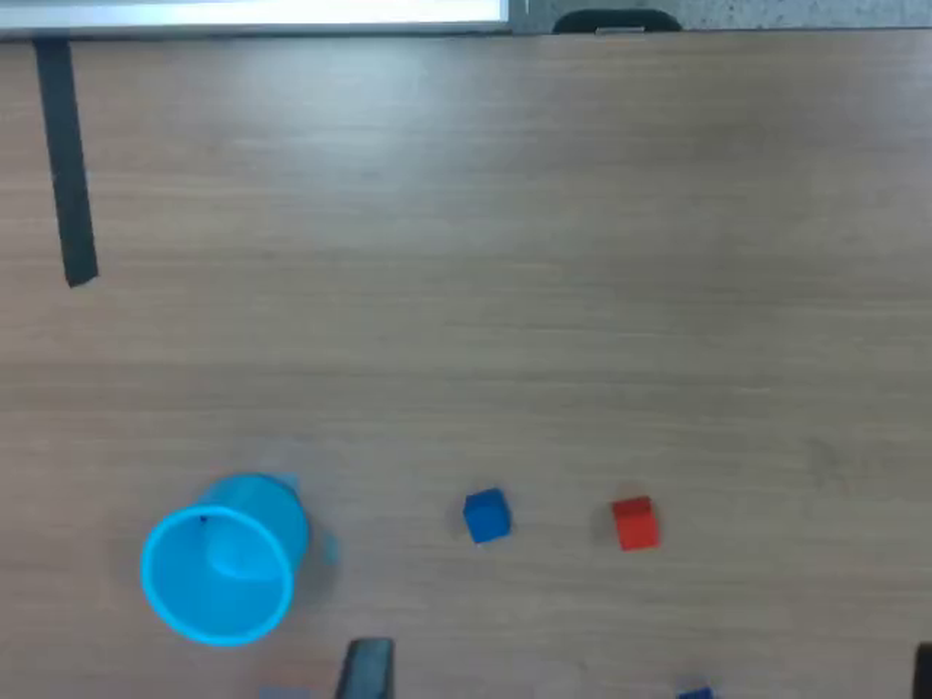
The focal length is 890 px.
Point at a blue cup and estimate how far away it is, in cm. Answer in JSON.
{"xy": [222, 559], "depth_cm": 64.6}
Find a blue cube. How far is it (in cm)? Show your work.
Position in the image: (487, 513)
Edge pixels: (480, 493), (494, 537)
Apparent size = √((494 − 480)² + (537 − 493)²) = 46 px
True size ≈ 3.1 cm
Depth = focal length × true size ÷ apparent size = 890 × 3.1 ÷ 46 = 60.0 cm
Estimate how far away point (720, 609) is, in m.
0.630
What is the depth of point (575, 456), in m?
0.609
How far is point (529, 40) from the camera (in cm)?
54.0
